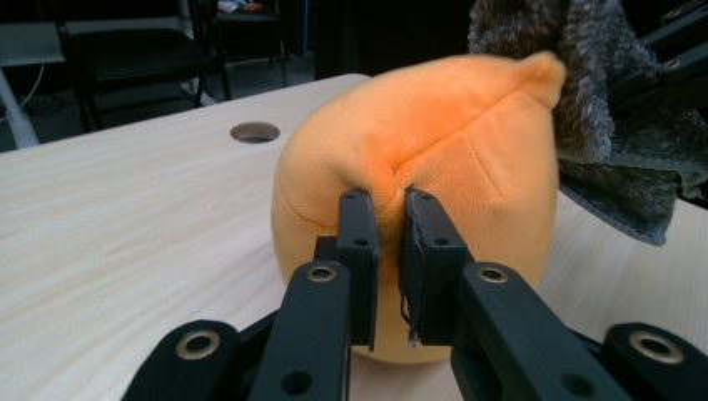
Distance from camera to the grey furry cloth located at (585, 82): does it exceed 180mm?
nope
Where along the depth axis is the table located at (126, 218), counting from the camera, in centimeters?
25.2
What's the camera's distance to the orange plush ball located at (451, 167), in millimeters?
107
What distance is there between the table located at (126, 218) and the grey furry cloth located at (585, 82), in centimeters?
27.8
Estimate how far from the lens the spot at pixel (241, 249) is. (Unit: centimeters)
24.0
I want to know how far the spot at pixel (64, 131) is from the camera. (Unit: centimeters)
150.6
